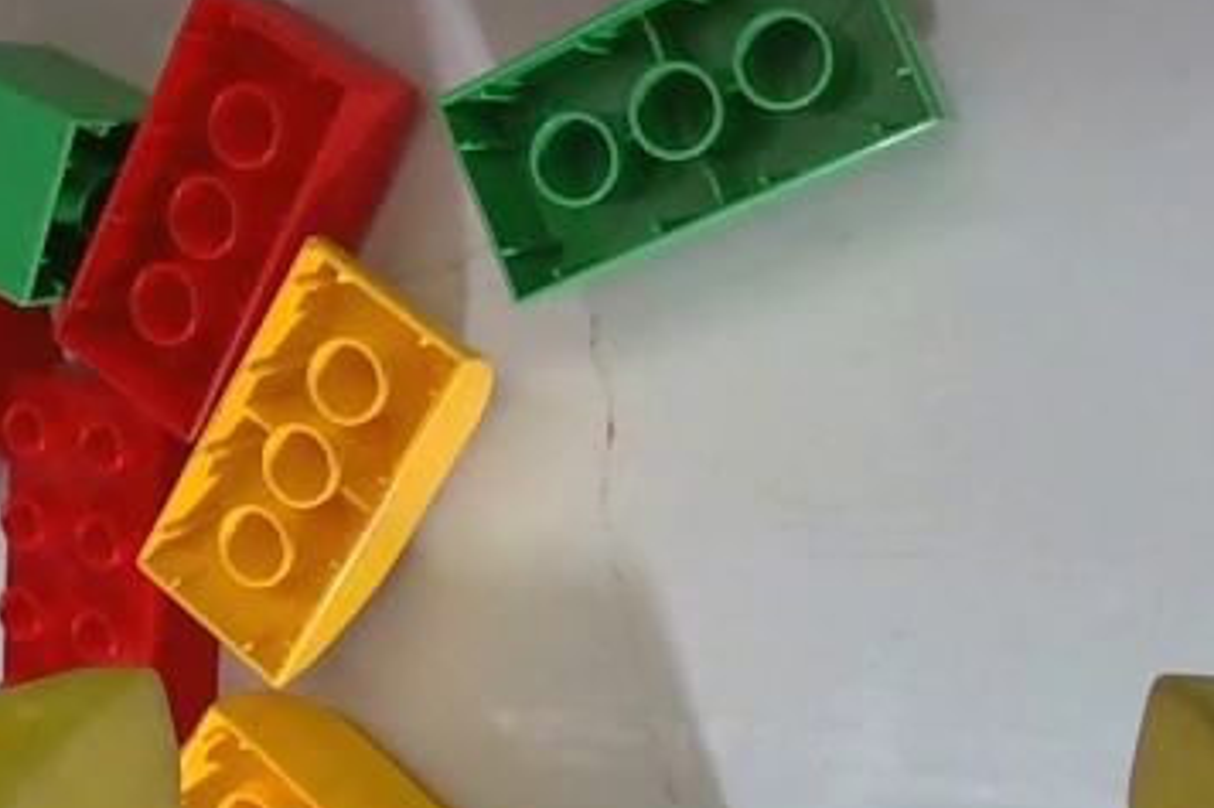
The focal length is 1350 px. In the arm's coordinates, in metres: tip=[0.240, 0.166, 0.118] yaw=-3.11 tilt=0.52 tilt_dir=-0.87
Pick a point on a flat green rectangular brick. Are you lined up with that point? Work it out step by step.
Flat green rectangular brick: at (690, 97)
Spot straight below the gripper: (902, 450)
Error right in the image: about -0.026 m
Error up in the image: about 0.050 m
Image right, in the arm's axes = (cos(yaw), sin(yaw)) = (cos(-3.11), sin(-3.11)) = (-1.000, -0.032)
Image up, in the arm's axes = (-sin(yaw), cos(yaw)) = (0.032, -1.000)
Move = error right * image right + error up * image up = -0.026 * (-1.000, -0.032) + 0.050 * (0.032, -1.000) = (0.028, -0.049) m
Goal = tip + move = (0.240, 0.166) + (0.028, -0.049) = (0.268, 0.117) m
Length of the move = sqrt(0.028^2 + (-0.049)^2) = 0.056 m
Lined up (within 0.02 m)? 0.056 >= 0.02, so no
